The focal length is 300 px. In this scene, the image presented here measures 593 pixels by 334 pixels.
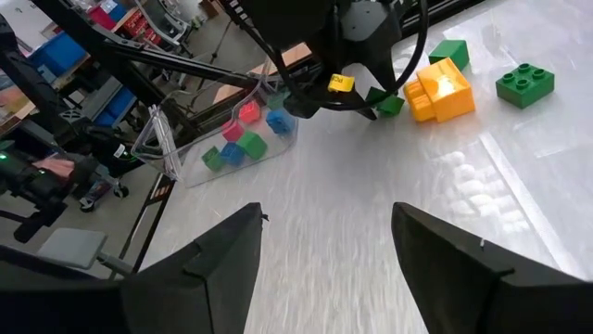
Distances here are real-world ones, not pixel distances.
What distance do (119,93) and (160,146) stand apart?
2983 mm

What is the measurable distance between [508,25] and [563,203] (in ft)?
0.861

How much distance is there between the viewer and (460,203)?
262 mm

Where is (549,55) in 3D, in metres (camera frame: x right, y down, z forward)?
(0.266, -0.116, 0.312)

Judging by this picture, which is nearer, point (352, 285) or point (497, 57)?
point (352, 285)

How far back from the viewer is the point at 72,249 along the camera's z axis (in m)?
0.818

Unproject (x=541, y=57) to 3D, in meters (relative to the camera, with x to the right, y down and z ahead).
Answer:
(0.261, -0.115, 0.316)

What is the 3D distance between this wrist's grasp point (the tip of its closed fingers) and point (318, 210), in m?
0.239

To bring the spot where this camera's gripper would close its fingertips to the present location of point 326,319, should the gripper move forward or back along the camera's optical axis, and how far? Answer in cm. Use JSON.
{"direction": "forward", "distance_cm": 15.1}

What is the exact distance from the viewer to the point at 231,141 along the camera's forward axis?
17.67 inches

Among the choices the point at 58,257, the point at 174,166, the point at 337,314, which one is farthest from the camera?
the point at 58,257

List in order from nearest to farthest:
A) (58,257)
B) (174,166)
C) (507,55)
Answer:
(507,55) → (174,166) → (58,257)

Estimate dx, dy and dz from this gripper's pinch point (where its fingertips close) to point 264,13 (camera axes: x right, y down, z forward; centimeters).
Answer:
(-3.4, -13.5, 12.1)

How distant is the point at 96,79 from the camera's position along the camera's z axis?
3017 millimetres

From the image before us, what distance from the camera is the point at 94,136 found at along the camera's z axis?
67.1 centimetres

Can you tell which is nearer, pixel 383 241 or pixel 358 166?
pixel 383 241

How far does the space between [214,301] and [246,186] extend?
39.2 centimetres

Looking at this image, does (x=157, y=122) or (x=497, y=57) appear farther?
(x=157, y=122)

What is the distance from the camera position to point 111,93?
296.8 cm

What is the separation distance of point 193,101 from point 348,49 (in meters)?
0.444

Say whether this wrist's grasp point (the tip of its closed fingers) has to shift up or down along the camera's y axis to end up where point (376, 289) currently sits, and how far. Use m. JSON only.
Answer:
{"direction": "down", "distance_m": 0.086}

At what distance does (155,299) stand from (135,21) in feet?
13.456

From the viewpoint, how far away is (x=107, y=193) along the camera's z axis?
313.4 cm

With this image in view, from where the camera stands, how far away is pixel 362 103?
1.135 feet

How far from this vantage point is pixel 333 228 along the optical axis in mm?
318

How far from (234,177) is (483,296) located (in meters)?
0.442

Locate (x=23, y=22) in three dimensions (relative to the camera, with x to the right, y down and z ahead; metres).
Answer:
(-2.889, -1.522, 3.185)
